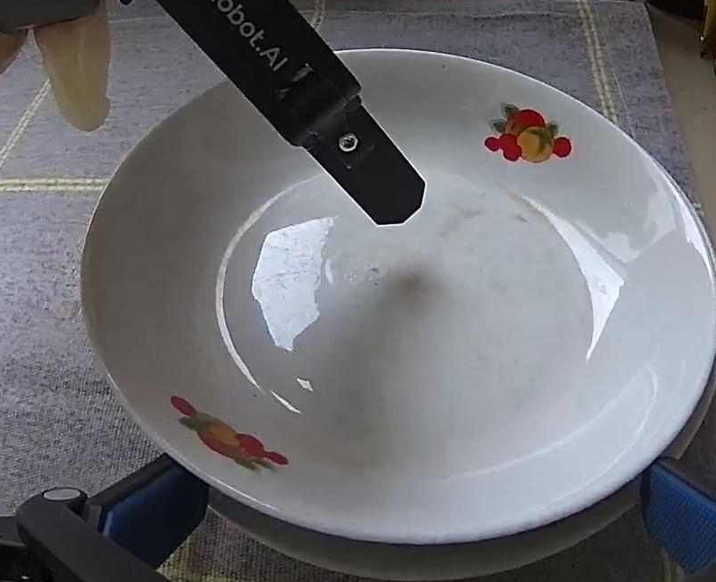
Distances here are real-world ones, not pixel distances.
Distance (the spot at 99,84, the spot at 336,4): 219 millimeters
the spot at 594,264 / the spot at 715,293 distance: 42 millimeters
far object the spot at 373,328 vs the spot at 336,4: The spot at 336,4
